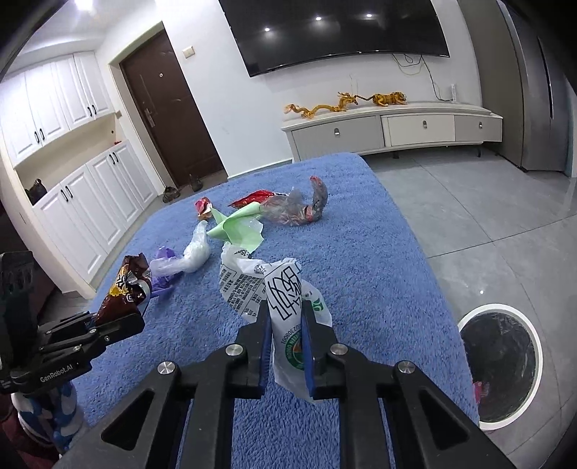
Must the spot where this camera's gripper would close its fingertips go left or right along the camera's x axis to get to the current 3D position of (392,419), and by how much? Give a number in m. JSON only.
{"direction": "right", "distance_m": 0.037}

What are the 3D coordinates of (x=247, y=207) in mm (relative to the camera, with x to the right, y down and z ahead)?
(-51, -60, 297)

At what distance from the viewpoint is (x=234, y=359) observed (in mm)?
73

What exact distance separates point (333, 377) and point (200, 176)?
2.690m

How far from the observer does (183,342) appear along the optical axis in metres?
0.211

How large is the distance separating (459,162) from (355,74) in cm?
98.9

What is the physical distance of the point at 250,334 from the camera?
0.092m

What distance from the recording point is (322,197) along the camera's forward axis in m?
0.272

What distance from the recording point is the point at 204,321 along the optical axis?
0.227 metres

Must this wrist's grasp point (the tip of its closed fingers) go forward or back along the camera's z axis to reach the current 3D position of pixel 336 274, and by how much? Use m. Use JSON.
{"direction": "forward", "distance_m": 0.091}

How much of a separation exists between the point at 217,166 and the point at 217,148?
0.721 m

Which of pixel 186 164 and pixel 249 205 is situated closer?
pixel 249 205

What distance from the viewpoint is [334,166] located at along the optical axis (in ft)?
1.335

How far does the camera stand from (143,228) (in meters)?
0.516

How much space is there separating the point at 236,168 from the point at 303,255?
1.681m

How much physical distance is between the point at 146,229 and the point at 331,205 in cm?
47.4

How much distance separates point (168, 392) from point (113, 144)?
283.7cm

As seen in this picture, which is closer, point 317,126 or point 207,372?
point 207,372

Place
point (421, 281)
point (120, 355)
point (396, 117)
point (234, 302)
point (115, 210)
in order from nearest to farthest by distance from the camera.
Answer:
point (234, 302) < point (421, 281) < point (120, 355) < point (396, 117) < point (115, 210)

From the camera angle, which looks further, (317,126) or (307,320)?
(317,126)

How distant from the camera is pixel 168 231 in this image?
438 mm

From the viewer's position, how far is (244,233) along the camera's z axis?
0.296 m

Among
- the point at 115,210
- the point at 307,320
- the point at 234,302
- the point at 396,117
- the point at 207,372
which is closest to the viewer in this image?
the point at 207,372

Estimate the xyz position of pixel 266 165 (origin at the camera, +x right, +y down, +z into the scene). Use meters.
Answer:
(-0.151, -0.692, 1.696)

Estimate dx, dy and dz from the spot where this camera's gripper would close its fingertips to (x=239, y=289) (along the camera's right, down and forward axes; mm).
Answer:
(-29, -14, 1)

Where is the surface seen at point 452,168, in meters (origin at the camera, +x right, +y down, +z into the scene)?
(1.157, -0.571, 1.133)

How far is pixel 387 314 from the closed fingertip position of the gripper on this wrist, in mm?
96
